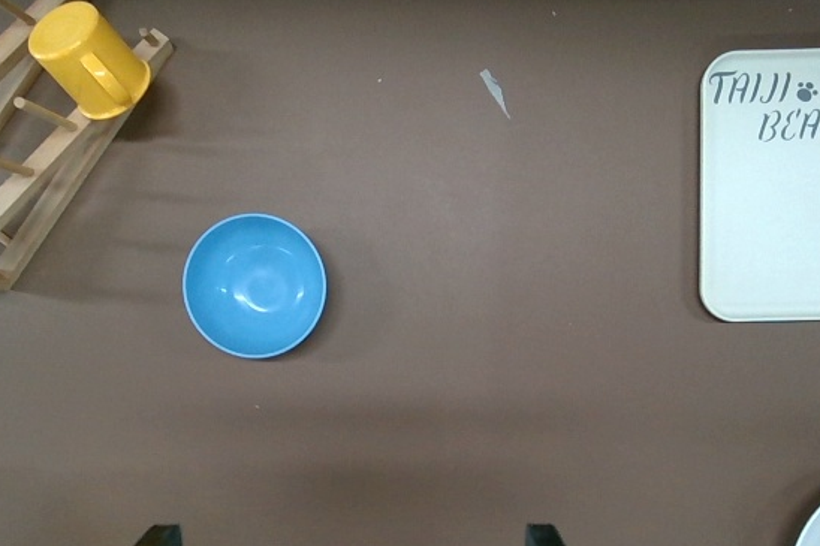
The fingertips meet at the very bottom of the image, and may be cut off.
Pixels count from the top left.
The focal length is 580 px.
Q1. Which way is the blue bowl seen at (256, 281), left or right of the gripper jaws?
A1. Left

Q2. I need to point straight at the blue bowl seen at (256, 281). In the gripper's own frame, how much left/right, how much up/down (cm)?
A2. Left 12.5 centimetres; up 6.2 centimetres

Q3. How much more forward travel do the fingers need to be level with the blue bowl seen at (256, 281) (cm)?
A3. 41.6 centimetres

